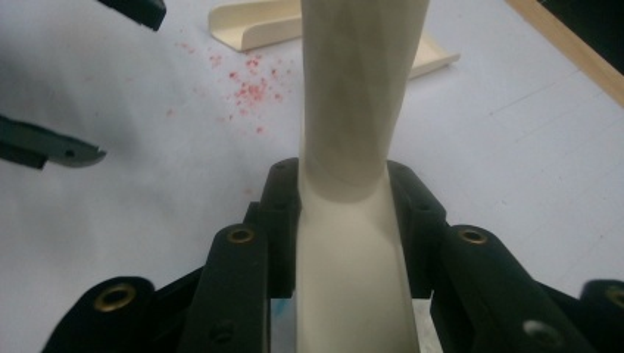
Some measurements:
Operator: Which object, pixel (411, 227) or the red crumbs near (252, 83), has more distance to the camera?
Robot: the red crumbs near (252, 83)
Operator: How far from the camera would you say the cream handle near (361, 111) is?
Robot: approximately 7.3 centimeters
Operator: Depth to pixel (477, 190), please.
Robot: approximately 22.8 centimeters
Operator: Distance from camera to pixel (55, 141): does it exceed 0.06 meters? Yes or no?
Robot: yes
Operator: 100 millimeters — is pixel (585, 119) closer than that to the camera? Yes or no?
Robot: no
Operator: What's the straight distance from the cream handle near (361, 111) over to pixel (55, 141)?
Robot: approximately 11.6 centimeters
